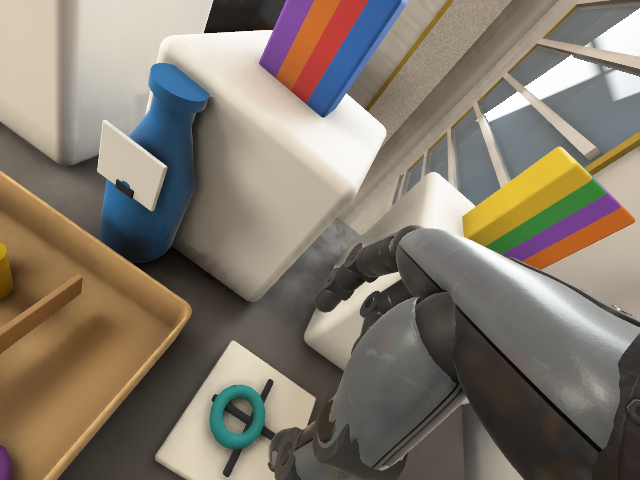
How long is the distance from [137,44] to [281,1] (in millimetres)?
1399

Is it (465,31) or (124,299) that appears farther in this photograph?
(465,31)

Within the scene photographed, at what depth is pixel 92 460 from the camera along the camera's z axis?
0.19 metres

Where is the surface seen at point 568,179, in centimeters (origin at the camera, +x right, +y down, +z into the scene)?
(17.3, -4.2, 21.1)

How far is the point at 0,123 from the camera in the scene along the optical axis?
11.09 inches

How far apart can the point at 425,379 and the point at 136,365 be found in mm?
233

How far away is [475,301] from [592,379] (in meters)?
0.03

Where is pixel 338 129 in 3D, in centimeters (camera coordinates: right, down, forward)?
(1.5, -8.9, 24.6)

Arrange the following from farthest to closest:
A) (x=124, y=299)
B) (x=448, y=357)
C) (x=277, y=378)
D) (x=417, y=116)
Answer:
(x=417, y=116) → (x=277, y=378) → (x=124, y=299) → (x=448, y=357)

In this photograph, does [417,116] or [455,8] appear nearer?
[455,8]

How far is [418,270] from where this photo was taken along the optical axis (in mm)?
102

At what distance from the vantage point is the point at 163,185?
215 millimetres

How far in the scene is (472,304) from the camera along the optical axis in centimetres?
7.2

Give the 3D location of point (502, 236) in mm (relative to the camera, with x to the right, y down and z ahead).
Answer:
(149, -3, 249)

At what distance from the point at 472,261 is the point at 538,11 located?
2.08 meters

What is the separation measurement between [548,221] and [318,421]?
0.752 feet

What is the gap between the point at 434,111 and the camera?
1.88 m

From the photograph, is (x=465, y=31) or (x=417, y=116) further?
(x=417, y=116)

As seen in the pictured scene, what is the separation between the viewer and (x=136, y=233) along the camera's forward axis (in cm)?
24.4

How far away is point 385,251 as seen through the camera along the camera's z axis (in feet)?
0.47

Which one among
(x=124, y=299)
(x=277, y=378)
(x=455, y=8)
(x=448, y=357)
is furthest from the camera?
(x=455, y=8)

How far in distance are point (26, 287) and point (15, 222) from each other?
0.189 ft

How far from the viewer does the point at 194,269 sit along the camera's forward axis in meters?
0.30
